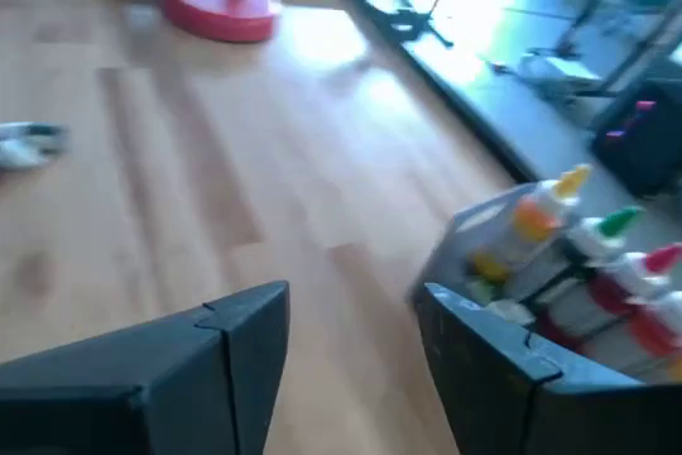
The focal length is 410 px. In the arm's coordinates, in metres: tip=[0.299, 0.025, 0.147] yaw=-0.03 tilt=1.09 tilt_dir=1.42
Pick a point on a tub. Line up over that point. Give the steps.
Tub: at (566, 278)
Where the gripper would land: (272, 447)
Error right in the picture ≈ 0.207 m
Error up in the picture ≈ 0.116 m
Picture right, in the arm's axes = (cos(yaw), sin(yaw)) = (cos(-0.03), sin(-0.03)) = (1.000, -0.030)
Picture up, in the arm's axes = (-sin(yaw), cos(yaw)) = (0.030, 1.000)
Move = error right * picture right + error up * picture up = 0.207 * (1.000, -0.030) + 0.116 * (0.030, 1.000) = (0.210, 0.110) m
Goal = tip + move = (0.299, 0.025) + (0.210, 0.110) = (0.509, 0.135) m
Distance to move = sqrt(0.210^2 + 0.110^2) = 0.237 m
Lined up before the move (within 0.02 m)? 0.237 >= 0.02, so no
